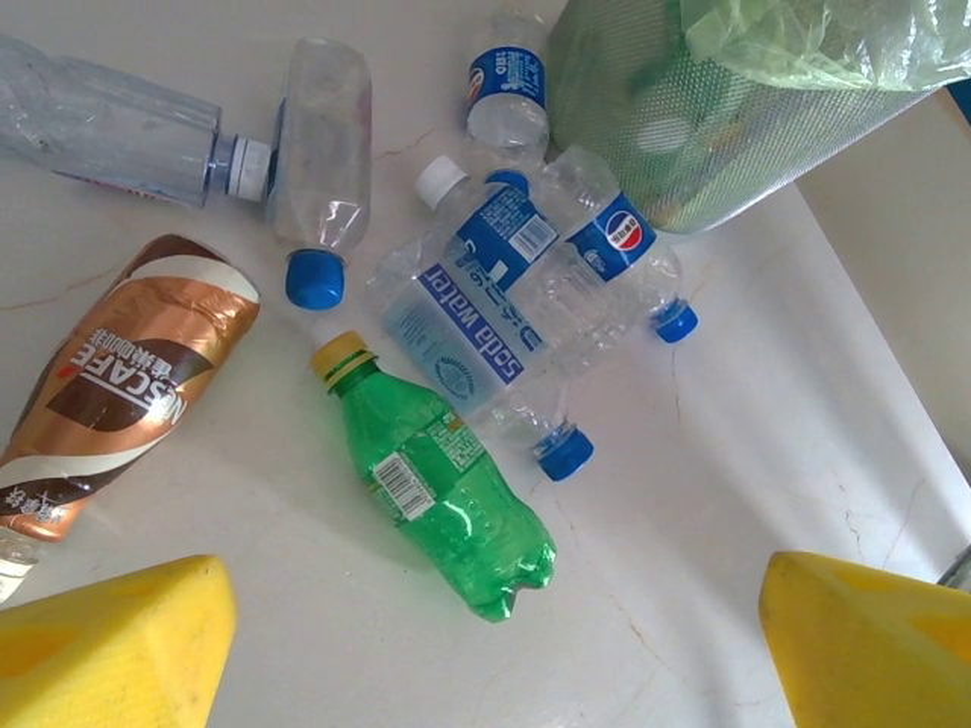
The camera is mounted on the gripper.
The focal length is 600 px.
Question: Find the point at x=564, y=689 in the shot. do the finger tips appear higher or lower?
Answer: higher

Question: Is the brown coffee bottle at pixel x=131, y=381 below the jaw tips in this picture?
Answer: no

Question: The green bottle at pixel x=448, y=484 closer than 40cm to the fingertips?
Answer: yes

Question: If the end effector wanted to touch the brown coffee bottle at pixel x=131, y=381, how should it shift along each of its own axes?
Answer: 14.8cm left, then 4.0cm down, then 14.6cm forward

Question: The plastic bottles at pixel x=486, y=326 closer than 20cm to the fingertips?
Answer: no

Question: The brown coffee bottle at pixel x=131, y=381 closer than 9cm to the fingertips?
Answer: no

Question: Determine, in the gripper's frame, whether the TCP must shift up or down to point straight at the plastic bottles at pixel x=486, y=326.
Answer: down

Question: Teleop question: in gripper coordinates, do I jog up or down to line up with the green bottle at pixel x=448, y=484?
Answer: down

